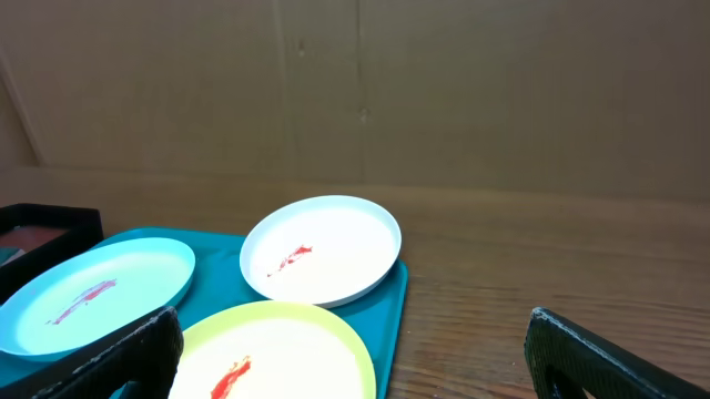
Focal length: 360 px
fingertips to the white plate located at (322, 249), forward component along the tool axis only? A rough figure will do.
~30 cm
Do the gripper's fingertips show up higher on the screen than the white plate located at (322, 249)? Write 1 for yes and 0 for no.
0
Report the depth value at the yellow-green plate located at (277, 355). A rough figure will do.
~31 cm
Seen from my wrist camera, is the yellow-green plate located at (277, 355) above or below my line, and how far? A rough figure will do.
18 cm down
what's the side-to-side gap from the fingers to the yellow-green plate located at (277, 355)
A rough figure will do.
6 cm to the left
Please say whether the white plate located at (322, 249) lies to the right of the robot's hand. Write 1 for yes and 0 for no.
0
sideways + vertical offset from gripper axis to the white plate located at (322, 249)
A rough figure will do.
4 cm to the left; 17 cm down
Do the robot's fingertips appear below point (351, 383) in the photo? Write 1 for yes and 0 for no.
0
